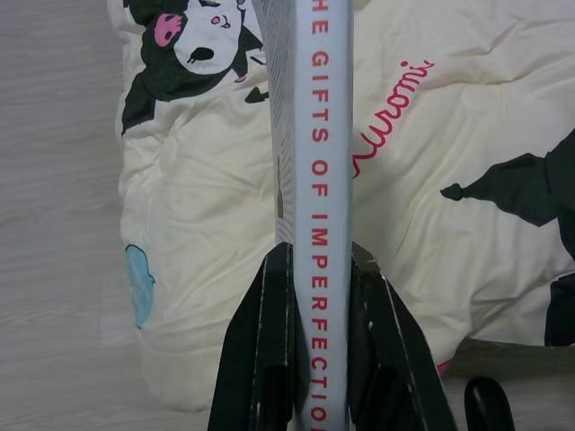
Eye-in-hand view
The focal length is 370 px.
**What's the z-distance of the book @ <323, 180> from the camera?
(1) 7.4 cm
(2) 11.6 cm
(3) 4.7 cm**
1

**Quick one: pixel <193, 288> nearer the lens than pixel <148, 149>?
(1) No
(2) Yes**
2

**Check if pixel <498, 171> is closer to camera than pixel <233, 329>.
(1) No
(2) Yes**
1

